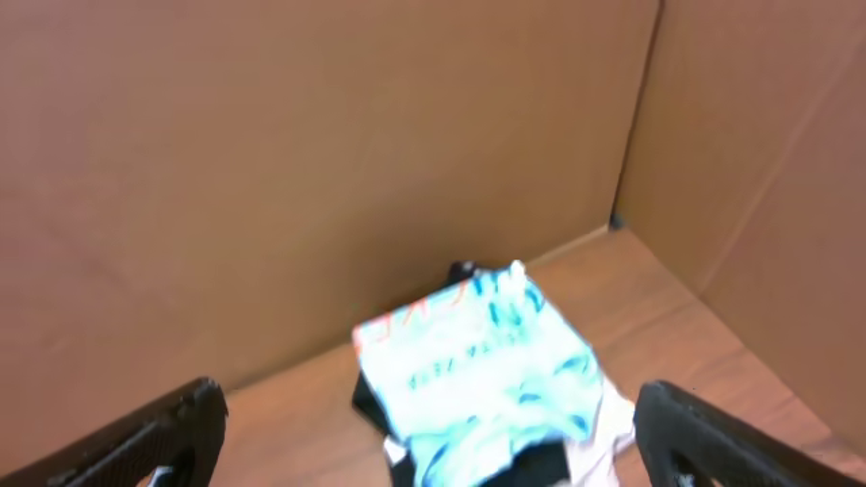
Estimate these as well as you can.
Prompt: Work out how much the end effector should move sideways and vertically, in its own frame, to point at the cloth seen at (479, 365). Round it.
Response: right: 0.05 m, down: 0.24 m

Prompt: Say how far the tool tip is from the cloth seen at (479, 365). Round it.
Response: 0.39 m

